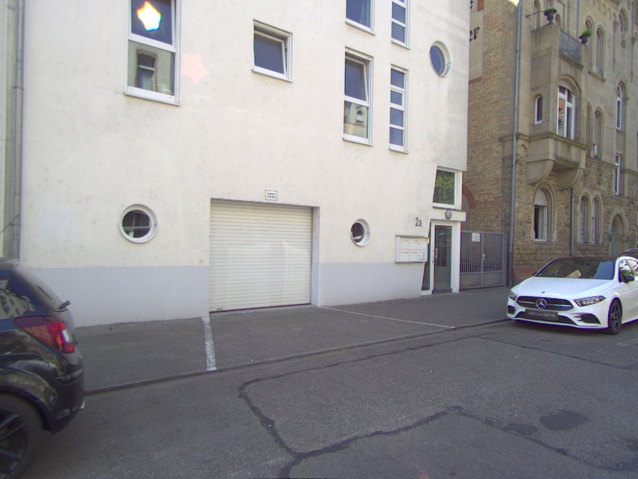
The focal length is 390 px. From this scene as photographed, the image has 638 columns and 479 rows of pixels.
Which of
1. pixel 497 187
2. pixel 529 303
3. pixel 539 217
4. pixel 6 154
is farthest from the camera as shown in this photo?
pixel 539 217

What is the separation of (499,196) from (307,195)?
9.17 meters

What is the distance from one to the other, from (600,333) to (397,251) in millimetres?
4791

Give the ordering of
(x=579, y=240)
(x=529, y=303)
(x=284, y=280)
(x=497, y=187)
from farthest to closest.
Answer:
(x=579, y=240) → (x=497, y=187) → (x=284, y=280) → (x=529, y=303)

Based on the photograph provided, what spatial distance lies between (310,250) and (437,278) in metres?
5.49

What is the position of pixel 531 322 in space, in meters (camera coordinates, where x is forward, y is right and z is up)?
(8.01, 4.21, -1.59)

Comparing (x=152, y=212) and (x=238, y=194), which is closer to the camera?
(x=152, y=212)

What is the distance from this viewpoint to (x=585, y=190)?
18412 millimetres

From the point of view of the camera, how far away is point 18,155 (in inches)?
232

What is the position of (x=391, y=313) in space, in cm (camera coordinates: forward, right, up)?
(868, 157, -155)

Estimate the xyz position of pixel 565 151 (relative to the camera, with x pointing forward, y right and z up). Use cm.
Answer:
(1544, 933, 320)

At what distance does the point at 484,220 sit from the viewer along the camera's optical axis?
15.5 m

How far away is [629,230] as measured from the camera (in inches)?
861

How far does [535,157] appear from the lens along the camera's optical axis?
14769 millimetres

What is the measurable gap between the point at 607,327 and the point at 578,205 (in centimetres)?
1309

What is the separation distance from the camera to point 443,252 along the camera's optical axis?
1294cm

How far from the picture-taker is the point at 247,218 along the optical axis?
861cm

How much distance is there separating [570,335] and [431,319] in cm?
236

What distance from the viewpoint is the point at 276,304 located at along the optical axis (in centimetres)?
903

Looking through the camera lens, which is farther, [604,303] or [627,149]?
[627,149]

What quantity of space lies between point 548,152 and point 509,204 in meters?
2.26

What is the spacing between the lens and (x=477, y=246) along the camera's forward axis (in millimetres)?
13890

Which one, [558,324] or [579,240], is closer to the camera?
[558,324]
